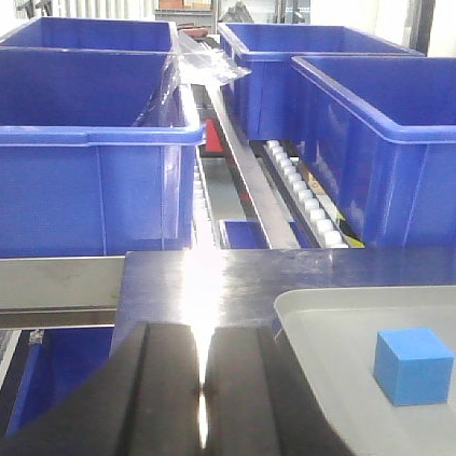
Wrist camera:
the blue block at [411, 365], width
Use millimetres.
47
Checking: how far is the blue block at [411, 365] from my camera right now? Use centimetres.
31.9
